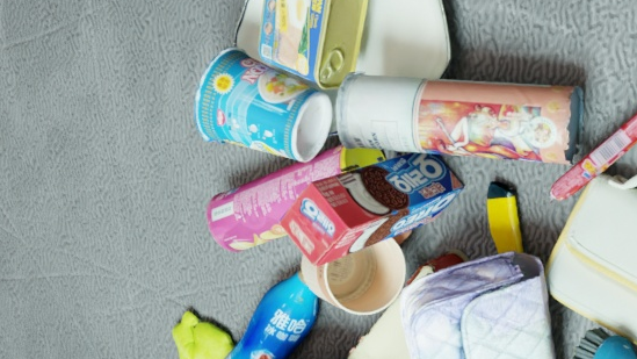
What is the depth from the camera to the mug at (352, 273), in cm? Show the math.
Opposite edges: (301, 279), (405, 258)
Actual span parallel to the image plane ≈ 10.8 cm
Apparent span = √((405 - 301)² + (279 - 258)²) = 106 px
Focal length ≈ 1060 px
Depth = focal length × actual span / apparent span = 1060 × 10.8 / 106 = 108.0 cm
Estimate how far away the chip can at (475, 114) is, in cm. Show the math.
Opposite edges: (336, 111), (580, 125)
Actual span parallel to the image plane ≈ 22.0 cm
Apparent span = √((580 - 336)² + (125 - 111)²) = 244 px
Depth = focal length × actual span / apparent span = 1060 × 22.0 / 244 = 95.6 cm
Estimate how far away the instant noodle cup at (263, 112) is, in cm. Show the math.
Opposite edges: (197, 91), (333, 121)
Actual span parallel to the image plane ≈ 13.8 cm
Apparent span = √((333 - 197)² + (121 - 91)²) = 139 px
Depth = focal length × actual span / apparent span = 1060 × 13.8 / 139 = 105.2 cm
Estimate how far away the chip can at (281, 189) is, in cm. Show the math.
Opposite edges: (209, 231), (386, 158)
Actual span parallel to the image plane ≈ 20.1 cm
Apparent span = √((386 - 209)² + (231 - 158)²) = 191 px
Depth = focal length × actual span / apparent span = 1060 × 20.1 / 191 = 111.5 cm
